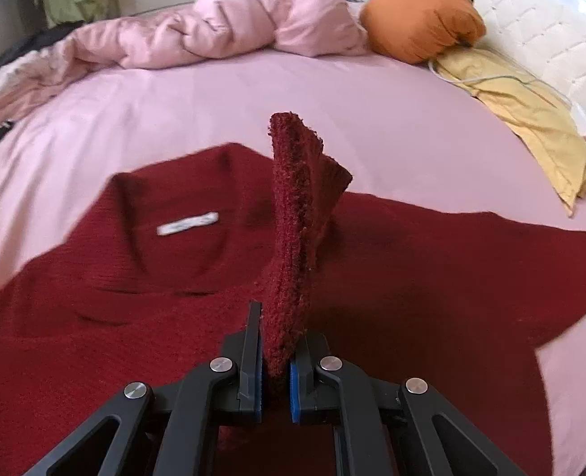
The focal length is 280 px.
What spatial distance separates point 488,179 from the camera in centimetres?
32.1

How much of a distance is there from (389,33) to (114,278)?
0.799m

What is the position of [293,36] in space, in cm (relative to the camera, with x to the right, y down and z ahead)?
(1.1, -46.7, 51.9)

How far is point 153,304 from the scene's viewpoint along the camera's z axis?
0.185m

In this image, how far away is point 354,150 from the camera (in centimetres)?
33.1

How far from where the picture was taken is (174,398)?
64 millimetres

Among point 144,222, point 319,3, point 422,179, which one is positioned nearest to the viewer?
point 144,222

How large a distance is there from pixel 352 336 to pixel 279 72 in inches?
19.78

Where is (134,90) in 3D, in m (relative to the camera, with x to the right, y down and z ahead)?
(-0.318, -0.306, 0.439)

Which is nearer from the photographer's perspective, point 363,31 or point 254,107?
point 254,107

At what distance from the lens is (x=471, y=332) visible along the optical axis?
18.1cm

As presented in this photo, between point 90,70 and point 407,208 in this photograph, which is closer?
point 407,208

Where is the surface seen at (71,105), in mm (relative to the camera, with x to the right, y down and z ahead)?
(-490, -302, 417)

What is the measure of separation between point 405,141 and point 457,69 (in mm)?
462

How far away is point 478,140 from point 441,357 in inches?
15.80

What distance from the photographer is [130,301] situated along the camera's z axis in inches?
7.31

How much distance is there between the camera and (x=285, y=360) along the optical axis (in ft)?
0.283

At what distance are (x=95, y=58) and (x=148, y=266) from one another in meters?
0.758

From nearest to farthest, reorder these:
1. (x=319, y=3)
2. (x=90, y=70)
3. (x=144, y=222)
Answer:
(x=144, y=222) → (x=319, y=3) → (x=90, y=70)

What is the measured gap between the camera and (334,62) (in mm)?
540

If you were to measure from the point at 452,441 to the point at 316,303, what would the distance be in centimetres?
15.0

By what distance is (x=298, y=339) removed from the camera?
91 millimetres

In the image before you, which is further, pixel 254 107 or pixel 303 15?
pixel 303 15
